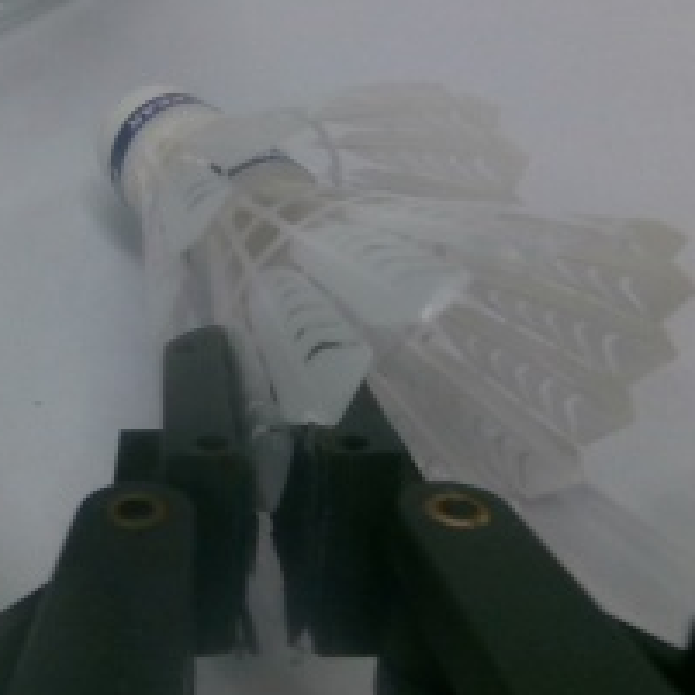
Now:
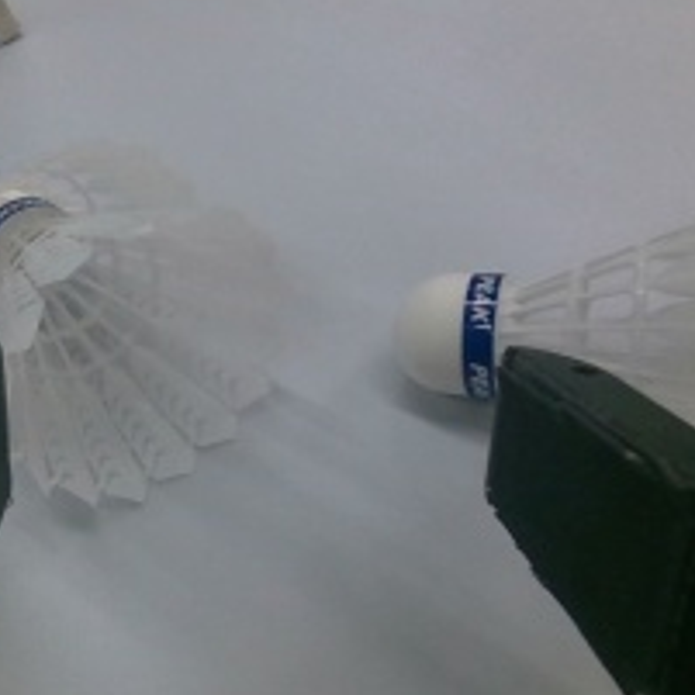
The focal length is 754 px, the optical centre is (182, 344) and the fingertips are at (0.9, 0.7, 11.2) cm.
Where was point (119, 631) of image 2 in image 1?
out of view
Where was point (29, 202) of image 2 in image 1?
[265, 155]
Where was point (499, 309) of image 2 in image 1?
out of view
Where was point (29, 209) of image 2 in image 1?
[263, 164]
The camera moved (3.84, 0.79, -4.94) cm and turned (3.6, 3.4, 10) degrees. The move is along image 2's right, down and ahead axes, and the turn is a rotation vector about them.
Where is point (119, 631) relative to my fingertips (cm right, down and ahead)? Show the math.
Same point in image 1: out of view, so can't triangulate
Depth ~ 14.3 cm
Right of the camera = (x - centre x) * depth / focal length = (119 - 182) * 14.3 / 754 = -1.2 cm
Down from the camera = (y - centre y) * depth / focal length = (631 - 344) * 14.3 / 754 = 5.4 cm
From the fingertips = (right, down, depth) - fingertips = (-1.2, 5.4, 14.3) - (0.9, 0.7, 11.2) = (-2.1, 4.7, 3.1) cm
Between the fingers? no
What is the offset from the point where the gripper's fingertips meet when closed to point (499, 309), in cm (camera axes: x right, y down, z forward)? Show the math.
Same point in image 1: out of view, so can't triangulate
Depth ~ 14.5 cm
Right of the camera = (x - centre x) * depth / focal length = (499 - 182) * 14.5 / 754 = 6.1 cm
Down from the camera = (y - centre y) * depth / focal length = (309 - 344) * 14.5 / 754 = -0.7 cm
From the fingertips = (right, down, depth) - fingertips = (6.1, -0.7, 14.5) - (0.9, 0.7, 11.2) = (5.2, -1.4, 3.3) cm
Between the fingers? no
